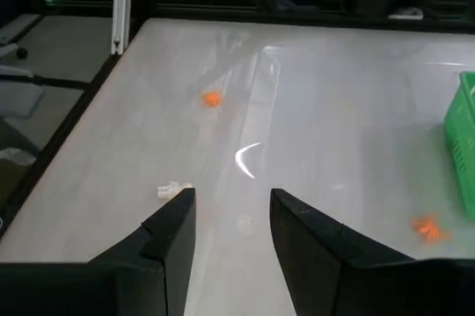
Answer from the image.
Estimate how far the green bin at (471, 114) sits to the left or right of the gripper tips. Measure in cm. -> right by 22.9 cm
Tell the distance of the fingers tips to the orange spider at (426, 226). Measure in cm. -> 23.2 cm
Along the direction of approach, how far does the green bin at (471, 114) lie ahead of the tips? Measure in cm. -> 16.4 cm
